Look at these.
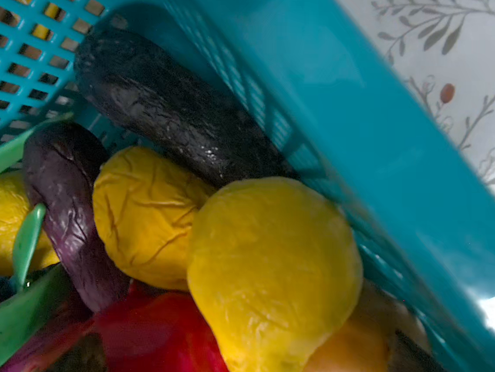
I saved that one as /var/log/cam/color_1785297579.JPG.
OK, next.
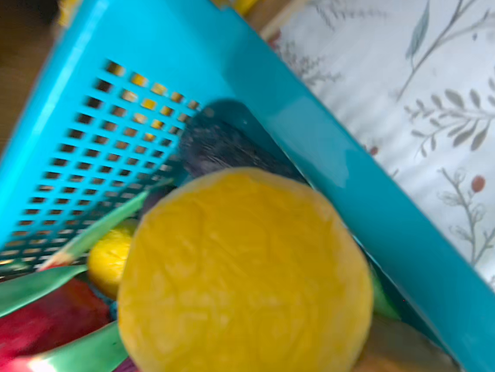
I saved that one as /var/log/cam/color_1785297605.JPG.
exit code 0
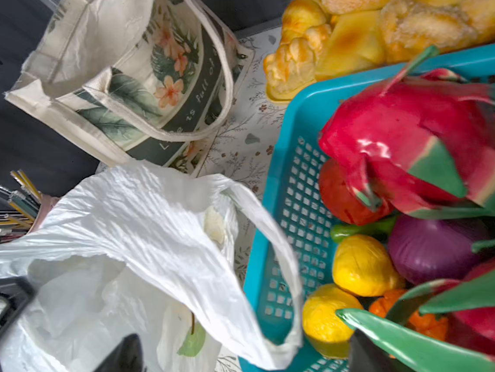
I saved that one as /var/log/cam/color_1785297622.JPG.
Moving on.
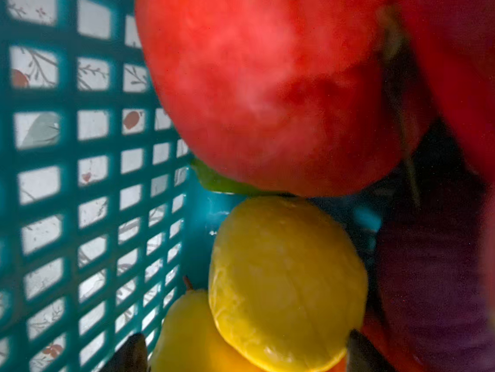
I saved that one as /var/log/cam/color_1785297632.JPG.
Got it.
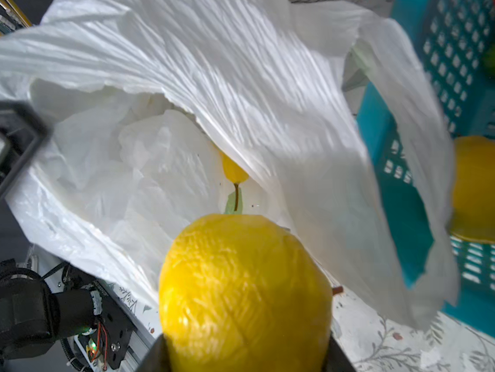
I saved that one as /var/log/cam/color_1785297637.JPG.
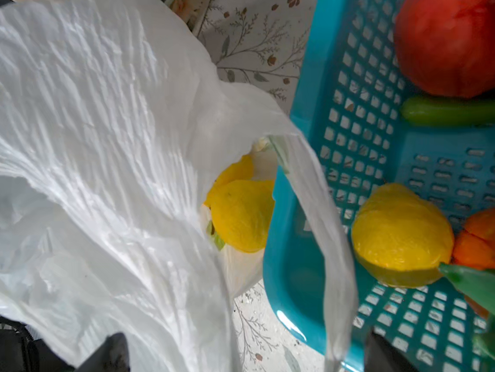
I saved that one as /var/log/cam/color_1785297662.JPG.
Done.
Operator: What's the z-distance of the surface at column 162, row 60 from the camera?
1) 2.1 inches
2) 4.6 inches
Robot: 2
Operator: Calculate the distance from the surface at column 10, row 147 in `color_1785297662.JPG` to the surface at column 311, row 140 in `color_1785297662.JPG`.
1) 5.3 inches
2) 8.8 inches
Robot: 1
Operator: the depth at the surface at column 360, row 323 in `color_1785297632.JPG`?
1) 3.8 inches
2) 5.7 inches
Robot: 1
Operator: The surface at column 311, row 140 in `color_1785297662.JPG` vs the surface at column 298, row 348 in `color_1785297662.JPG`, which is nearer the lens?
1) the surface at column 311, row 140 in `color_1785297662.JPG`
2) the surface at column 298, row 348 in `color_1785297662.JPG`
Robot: 1
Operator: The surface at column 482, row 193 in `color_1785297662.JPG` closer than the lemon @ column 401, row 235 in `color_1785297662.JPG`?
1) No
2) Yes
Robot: 1
